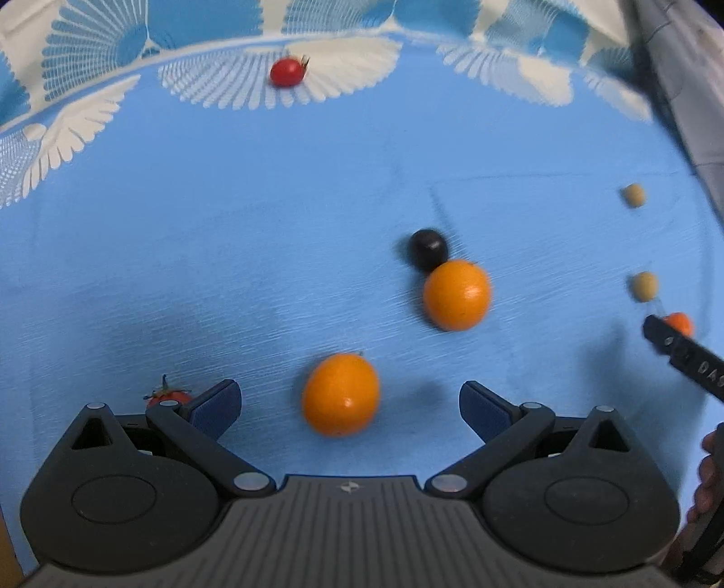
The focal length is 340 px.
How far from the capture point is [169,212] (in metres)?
0.20

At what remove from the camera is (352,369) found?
0.15 m

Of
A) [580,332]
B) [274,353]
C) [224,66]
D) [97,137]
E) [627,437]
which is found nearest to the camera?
[627,437]

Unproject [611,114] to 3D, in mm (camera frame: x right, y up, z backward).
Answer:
(406, 295, -346)

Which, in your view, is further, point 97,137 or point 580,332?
point 97,137

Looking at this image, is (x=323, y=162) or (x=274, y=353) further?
(x=323, y=162)

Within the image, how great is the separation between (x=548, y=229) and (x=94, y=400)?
331 millimetres

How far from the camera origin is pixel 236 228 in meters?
0.20

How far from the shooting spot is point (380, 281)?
7.58 inches

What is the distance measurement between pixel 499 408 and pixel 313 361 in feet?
0.32

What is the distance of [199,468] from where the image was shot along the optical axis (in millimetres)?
63

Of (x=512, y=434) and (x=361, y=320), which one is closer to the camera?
(x=512, y=434)

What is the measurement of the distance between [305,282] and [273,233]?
38 mm

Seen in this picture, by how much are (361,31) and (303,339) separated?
0.39m

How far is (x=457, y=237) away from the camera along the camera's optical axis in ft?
0.69

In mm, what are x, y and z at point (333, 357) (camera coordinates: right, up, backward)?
(-9, -25, -155)

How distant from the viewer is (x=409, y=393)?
16.9 centimetres

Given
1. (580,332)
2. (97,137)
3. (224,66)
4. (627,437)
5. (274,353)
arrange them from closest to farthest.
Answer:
(627,437) → (274,353) → (580,332) → (97,137) → (224,66)

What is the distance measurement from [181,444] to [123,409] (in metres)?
0.12

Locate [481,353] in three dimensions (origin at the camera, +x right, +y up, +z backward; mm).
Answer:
(74, -29, -181)

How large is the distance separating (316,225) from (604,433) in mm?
183

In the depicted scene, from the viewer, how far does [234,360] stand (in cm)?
16.7

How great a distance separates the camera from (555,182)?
0.25 metres
